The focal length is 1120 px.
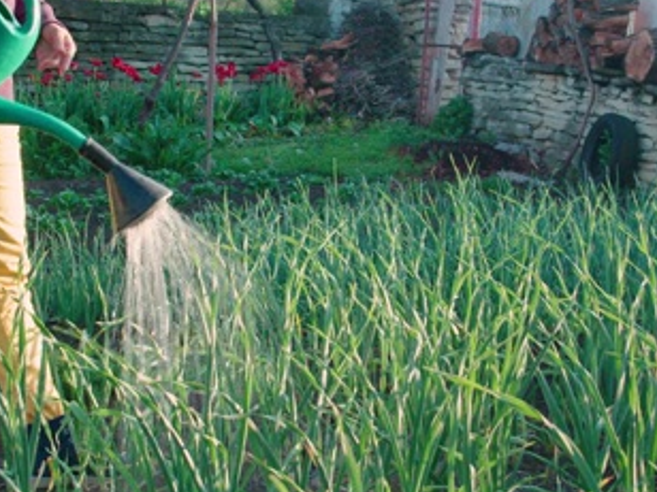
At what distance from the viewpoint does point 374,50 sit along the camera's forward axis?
11.1 meters

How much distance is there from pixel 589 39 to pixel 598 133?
2.97 feet

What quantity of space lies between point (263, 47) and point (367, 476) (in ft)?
31.8

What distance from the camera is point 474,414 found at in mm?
1768

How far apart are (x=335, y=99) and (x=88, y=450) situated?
9122 mm

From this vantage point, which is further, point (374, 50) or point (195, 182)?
point (374, 50)

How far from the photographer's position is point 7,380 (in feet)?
6.17

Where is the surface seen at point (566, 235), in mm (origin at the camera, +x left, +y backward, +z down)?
(-716, -3406, -31)

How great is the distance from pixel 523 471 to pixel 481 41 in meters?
6.90

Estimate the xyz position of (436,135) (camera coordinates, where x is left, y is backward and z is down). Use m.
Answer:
(-0.84, -8.82, -0.86)

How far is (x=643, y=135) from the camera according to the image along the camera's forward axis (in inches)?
262

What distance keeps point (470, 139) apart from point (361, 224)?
4.29m

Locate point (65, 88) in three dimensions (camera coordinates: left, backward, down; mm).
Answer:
(1979, -8404, -1185)

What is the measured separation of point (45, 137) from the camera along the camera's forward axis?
681cm

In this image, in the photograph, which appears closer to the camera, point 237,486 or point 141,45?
point 237,486

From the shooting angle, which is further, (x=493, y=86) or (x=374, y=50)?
(x=374, y=50)

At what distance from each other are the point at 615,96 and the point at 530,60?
1172 mm

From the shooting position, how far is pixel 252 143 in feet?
28.5

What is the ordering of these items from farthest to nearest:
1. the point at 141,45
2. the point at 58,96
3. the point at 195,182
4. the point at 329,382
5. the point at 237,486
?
the point at 141,45 > the point at 58,96 > the point at 195,182 > the point at 329,382 > the point at 237,486

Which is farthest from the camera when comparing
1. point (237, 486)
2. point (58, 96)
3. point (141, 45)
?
point (141, 45)

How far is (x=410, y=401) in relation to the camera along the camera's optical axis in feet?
5.68

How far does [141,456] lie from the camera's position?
1705mm

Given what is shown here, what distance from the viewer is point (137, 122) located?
7.82m
